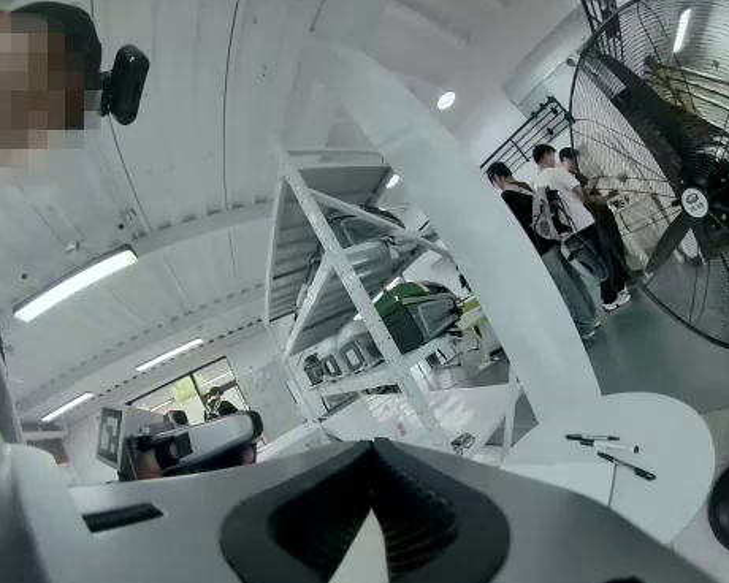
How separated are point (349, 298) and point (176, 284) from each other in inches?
100.65

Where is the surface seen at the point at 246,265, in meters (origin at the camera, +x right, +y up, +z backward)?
(-1.661, 0.393, -3.233)

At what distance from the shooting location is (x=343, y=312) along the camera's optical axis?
1.74 meters

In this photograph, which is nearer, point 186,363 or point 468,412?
point 468,412

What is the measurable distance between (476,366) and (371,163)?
258.8cm

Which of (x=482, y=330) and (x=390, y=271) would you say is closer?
(x=390, y=271)

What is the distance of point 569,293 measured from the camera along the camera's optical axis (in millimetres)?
1578

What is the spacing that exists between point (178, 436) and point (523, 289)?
0.93m

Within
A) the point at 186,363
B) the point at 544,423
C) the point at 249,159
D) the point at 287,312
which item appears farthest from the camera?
the point at 186,363

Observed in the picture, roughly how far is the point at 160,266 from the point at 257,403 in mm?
3179

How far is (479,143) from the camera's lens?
191.08 inches

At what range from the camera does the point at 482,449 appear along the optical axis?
1.24m

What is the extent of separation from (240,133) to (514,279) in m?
2.05

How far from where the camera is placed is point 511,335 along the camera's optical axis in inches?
31.55

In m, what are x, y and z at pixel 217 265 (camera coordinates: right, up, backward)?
(-1.886, 0.372, -2.868)

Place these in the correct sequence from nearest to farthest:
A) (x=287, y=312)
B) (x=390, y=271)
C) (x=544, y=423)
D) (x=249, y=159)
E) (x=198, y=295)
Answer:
1. (x=544, y=423)
2. (x=390, y=271)
3. (x=249, y=159)
4. (x=287, y=312)
5. (x=198, y=295)

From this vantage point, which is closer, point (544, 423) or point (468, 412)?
point (544, 423)

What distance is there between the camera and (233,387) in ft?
13.85

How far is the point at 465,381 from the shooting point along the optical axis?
247.6 cm

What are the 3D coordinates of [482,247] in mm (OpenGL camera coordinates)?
(426, 167, -815)

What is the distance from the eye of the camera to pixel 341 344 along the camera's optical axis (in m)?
1.22

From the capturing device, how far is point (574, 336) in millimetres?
742

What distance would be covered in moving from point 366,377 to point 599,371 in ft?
4.86
